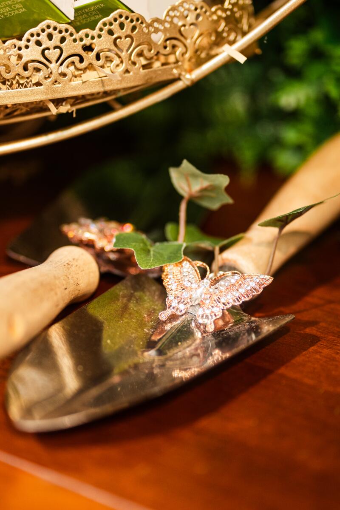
[request] What's the actual width across the plant stem at pixel (273, 250)? Tell me briefly.
[reply] It measures about 2 mm.
[request] Distance between the small green plant at pixel (181, 230) and the butterfly wing at pixel (229, 295) please
Tell me briefly.
[reply] roughly 64 mm
[request] How long is the green leaf at pixel (199, 237) in actual size? Tell me briefly.
[reply] It's 40 mm long.
[request] How long does the rhinestone butterfly ornament at pixel (207, 290) measure from end to end? Tell me briefly.
[reply] It measures roughly 50 mm.
[request] How much length does the plant stem at pixel (273, 250) have? Tell me briefly.
[reply] Estimated 26 mm.
[request] In the real world, how long is the butterfly wing at pixel (229, 295)? Tell me briefly.
[reply] That's around 37 mm.
[request] Which of the plant stem at pixel (273, 250) and the garden trowel at pixel (118, 356) is at the greater distance from the camera? Tell me briefly.
[reply] Looks like the plant stem.
